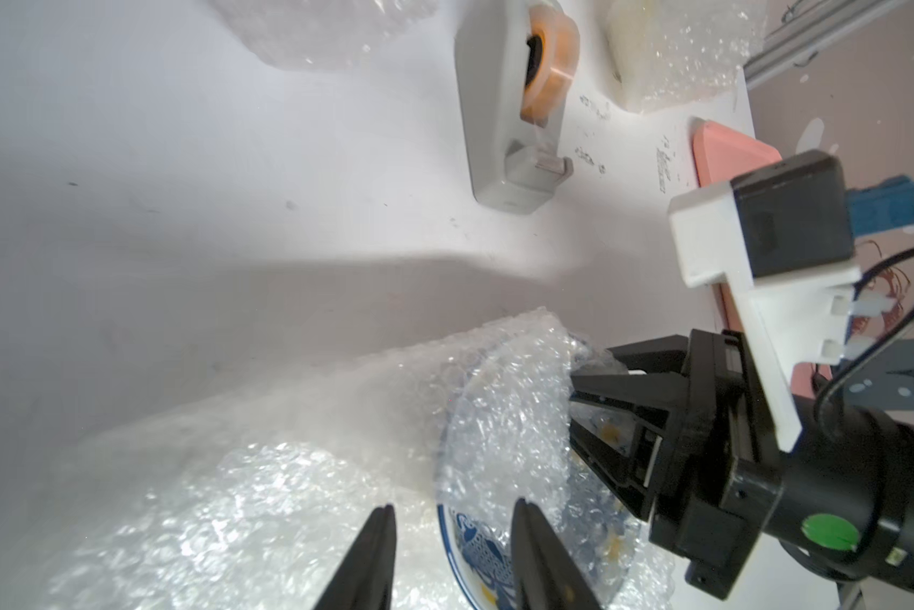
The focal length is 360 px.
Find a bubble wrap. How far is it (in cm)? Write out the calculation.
Location: (683, 45)
Edges: (612, 56), (752, 56)
Apparent size = 752 - 612 = 140 px
Physical size ≈ 10.9 cm
Distance from the camera = focal length · physical size / apparent size = 360 · 10.9 / 140 = 28.0 cm
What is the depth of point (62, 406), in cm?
11.9
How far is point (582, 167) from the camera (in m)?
0.29
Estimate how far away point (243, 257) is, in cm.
15.2
